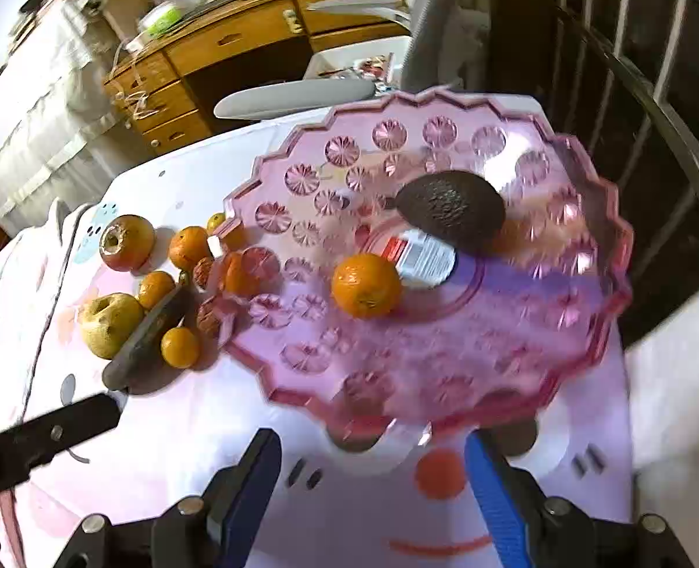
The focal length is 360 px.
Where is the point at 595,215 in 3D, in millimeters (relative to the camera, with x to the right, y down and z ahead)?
(157, -52, 190)

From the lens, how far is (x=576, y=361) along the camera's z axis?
5.50 inches

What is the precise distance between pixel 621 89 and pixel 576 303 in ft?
1.213

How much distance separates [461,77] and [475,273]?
0.427 meters

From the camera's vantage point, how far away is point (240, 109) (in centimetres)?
44.9

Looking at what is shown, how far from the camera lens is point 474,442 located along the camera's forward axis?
0.092m

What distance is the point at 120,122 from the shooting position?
120.6 centimetres

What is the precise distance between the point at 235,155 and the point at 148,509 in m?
0.400

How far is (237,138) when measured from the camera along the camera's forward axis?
1.445ft

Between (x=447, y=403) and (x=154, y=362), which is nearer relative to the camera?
(x=447, y=403)

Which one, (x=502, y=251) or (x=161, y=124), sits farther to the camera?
(x=161, y=124)

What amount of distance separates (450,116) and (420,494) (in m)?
0.289

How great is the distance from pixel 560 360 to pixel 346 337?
0.436 feet

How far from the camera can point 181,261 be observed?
12.20 inches

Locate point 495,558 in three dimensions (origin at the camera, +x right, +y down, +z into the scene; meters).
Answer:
(0.087, 0.162, 0.154)

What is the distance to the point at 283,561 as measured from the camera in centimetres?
18.3

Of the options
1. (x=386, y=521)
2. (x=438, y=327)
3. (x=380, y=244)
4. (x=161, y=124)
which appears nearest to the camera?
(x=386, y=521)

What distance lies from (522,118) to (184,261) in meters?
0.315

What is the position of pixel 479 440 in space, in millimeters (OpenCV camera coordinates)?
(37, 44, 90)

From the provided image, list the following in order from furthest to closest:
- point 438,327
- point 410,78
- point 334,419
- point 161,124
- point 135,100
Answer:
point 161,124 > point 135,100 > point 410,78 > point 438,327 > point 334,419

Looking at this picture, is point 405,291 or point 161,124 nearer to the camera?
point 405,291

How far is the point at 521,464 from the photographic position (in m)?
0.180

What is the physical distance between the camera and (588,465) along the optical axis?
16.6cm
